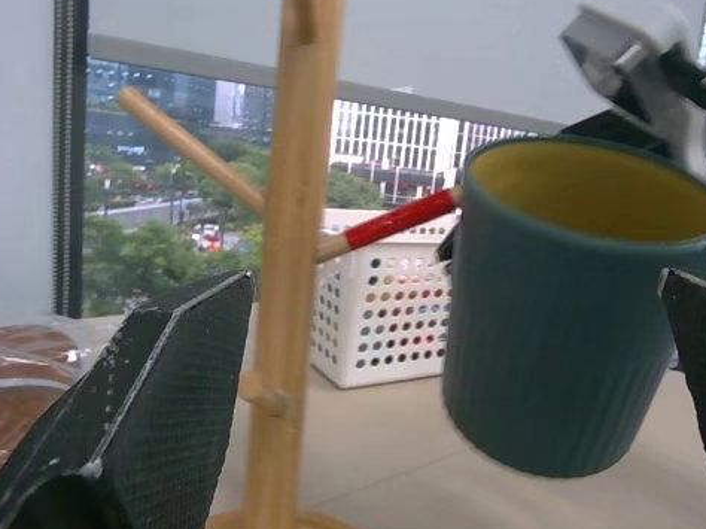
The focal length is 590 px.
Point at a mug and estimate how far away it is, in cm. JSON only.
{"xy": [551, 340], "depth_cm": 18.0}
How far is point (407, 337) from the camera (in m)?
0.540
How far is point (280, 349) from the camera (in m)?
0.225
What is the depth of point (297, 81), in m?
0.206
